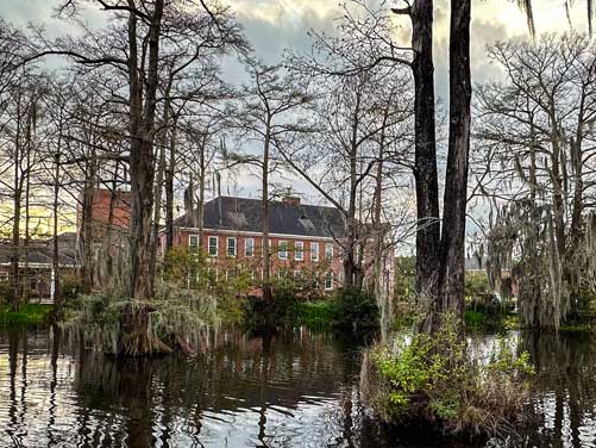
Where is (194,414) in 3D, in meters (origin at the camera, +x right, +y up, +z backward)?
(-1.43, -2.77, -8.00)

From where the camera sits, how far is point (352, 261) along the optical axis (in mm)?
25621

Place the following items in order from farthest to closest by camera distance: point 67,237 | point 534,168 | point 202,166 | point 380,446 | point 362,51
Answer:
1. point 67,237
2. point 534,168
3. point 202,166
4. point 362,51
5. point 380,446

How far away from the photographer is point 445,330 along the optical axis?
6526 mm

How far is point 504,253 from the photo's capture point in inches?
817

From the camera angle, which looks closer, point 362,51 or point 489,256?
point 362,51

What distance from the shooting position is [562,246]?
59.9 ft

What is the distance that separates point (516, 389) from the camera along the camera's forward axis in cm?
679

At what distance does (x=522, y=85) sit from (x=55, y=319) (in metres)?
21.9

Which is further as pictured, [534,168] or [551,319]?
[551,319]

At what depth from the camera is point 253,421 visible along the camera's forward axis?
765 centimetres

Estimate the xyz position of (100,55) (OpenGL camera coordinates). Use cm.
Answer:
(-496, 426, -1588)

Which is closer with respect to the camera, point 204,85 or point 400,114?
point 204,85

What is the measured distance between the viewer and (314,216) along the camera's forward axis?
154 feet

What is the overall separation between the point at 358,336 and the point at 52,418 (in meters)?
15.3

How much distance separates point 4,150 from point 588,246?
954 inches

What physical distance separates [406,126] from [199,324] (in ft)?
50.9

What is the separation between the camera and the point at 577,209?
16.4 m

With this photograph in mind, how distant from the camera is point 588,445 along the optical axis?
6.10 m

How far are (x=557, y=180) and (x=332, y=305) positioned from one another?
1062 centimetres

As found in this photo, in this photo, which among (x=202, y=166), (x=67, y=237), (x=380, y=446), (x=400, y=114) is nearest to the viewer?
(x=380, y=446)

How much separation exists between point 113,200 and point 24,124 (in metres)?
11.8

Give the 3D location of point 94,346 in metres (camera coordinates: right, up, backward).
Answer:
(-5.18, -3.29, -15.09)
